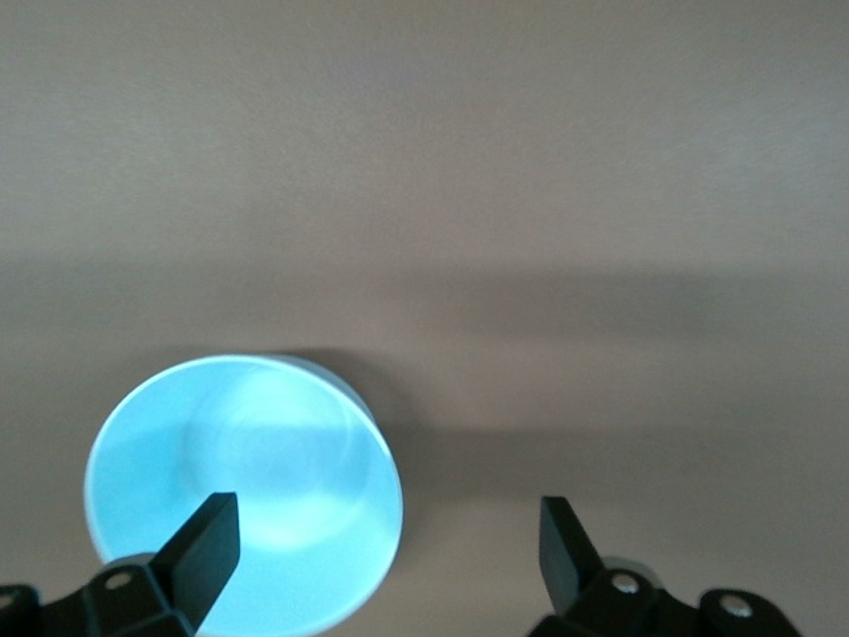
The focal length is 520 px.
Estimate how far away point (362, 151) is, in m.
0.208
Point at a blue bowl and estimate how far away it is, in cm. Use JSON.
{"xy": [269, 430], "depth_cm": 22.8}
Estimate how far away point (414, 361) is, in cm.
22.4
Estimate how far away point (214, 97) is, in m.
0.204
